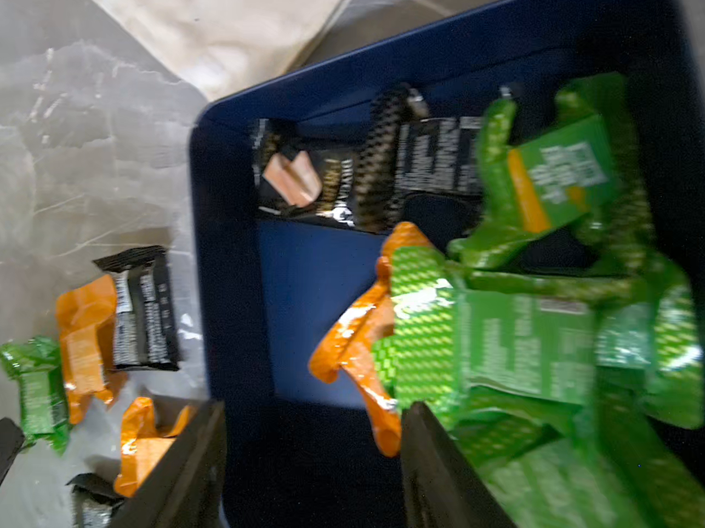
Operator: Distance, please: fingertips to the black packet at (x=143, y=335).
Robot: 0.181 metres
Operator: Determine the left-right offset of the green packet at (x=30, y=360) from the fingertips.
Robot: left by 0.207 metres
Operator: How far is the green packet at (x=30, y=360) beyond where the jaws currently end, along the gripper axis?
Robot: 0.136 metres
